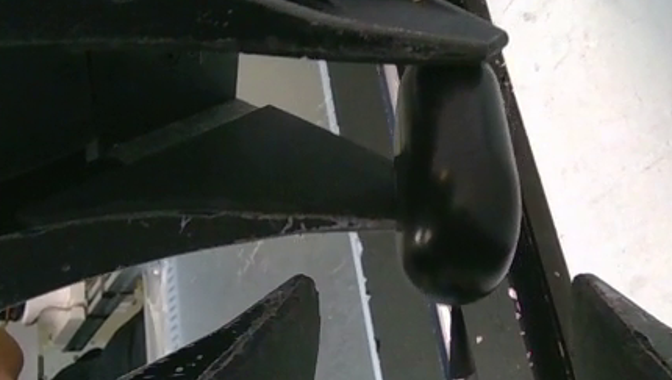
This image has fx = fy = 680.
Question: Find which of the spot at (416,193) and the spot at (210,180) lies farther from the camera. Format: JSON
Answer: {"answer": "spot at (210,180)"}

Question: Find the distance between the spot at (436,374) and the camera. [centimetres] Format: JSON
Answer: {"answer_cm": 36.3}

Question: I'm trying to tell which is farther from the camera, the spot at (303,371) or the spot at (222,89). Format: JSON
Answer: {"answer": "spot at (222,89)"}

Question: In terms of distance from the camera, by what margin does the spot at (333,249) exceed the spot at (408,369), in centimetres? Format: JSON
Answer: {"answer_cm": 8.8}

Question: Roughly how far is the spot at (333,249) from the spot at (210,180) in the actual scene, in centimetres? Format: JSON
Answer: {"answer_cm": 30.7}

